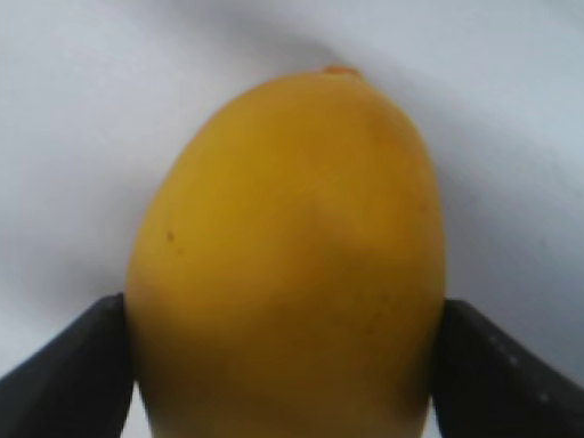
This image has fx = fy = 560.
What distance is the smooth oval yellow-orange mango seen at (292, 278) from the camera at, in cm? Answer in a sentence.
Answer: Relative to the camera, the smooth oval yellow-orange mango seen at (292, 278) sits at a depth of 9.2 centimetres.
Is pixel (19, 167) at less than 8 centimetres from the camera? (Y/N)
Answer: N
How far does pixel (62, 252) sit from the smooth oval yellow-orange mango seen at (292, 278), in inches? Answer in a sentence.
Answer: The Euclidean distance from the smooth oval yellow-orange mango seen at (292, 278) to pixel (62, 252) measures 2.9 inches.
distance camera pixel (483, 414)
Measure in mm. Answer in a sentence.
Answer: The camera sees pixel (483, 414) at a depth of 98 millimetres.
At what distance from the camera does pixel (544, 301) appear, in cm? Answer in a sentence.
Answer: Pixel (544, 301) has a depth from the camera of 15.9 centimetres.
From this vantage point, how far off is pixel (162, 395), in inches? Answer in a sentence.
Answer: The camera sees pixel (162, 395) at a depth of 4.0 inches.
